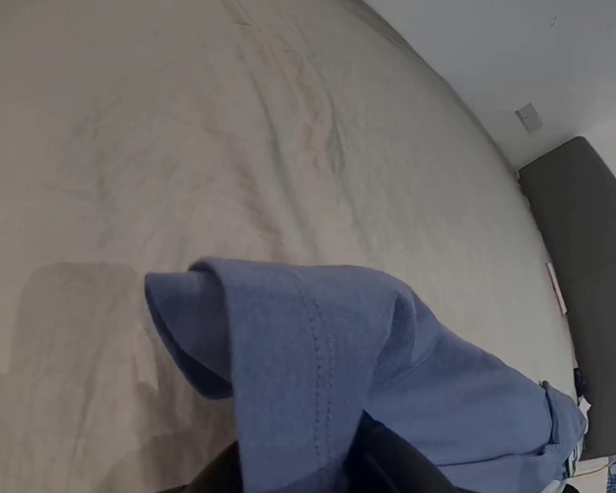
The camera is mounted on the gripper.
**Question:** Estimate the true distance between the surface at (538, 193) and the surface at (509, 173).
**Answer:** About 36.9 centimeters.

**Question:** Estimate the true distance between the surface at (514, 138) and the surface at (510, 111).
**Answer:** About 17.8 centimeters.

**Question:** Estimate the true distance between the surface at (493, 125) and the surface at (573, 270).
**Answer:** About 81.1 centimeters.

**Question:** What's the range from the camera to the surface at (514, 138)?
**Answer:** Roughly 121.0 centimeters from the viewpoint.

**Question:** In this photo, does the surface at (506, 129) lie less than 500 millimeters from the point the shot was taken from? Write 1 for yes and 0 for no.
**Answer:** 0

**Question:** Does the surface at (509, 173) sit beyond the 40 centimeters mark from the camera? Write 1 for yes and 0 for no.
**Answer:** 1

